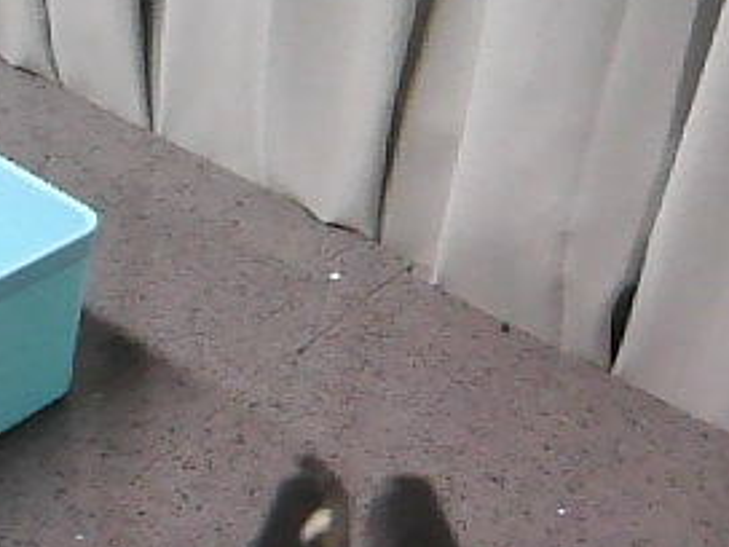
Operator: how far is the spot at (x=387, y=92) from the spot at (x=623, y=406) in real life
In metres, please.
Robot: 0.211 m
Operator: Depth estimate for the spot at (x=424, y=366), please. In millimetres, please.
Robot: 694 mm
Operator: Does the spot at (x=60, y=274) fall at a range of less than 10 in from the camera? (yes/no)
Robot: No
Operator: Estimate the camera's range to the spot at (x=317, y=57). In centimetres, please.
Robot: 73.0 cm
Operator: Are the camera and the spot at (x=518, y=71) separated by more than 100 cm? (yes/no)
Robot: No
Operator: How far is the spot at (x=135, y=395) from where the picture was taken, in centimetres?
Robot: 64.5 cm
